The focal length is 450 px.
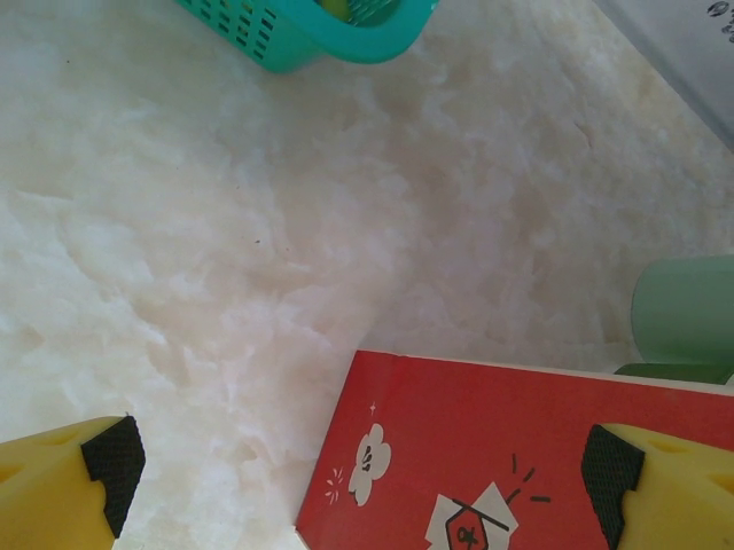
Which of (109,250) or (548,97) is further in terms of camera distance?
(548,97)

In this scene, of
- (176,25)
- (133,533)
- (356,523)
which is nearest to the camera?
(356,523)

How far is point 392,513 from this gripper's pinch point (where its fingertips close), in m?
0.110

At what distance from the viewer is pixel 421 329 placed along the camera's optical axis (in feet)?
0.980

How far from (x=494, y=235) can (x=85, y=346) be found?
266mm

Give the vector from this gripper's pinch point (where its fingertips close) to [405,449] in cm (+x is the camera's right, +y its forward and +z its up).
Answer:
(1.9, 10.1, -4.0)

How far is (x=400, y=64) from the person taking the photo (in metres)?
0.304

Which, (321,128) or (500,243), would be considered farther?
(500,243)

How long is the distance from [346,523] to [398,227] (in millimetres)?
174

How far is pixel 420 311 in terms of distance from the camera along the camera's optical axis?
0.981ft

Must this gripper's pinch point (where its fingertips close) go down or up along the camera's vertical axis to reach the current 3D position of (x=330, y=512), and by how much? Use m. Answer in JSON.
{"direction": "down", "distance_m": 0.084}

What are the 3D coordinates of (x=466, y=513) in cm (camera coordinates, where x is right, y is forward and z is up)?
(3.7, 15.4, -8.1)

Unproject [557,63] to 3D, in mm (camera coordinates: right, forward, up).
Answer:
(163, 366, 177)

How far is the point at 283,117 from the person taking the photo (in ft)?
0.881

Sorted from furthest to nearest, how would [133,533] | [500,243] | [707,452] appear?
[500,243] → [133,533] → [707,452]

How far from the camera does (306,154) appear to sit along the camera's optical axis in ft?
0.896

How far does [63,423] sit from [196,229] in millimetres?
114

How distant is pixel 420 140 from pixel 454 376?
0.590 feet

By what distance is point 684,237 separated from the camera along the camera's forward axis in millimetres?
423

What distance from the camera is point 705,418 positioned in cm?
10.6

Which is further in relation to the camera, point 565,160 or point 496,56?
point 565,160

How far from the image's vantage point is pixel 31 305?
21.2 centimetres

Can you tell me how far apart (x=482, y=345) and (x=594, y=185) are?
0.177 m

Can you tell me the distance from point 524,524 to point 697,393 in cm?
6.2

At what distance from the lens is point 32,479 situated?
0.066m

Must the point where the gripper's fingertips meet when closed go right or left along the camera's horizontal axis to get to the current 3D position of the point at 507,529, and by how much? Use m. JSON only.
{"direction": "right", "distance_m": 0.045}

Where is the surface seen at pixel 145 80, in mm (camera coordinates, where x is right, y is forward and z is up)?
(-114, 238, 106)
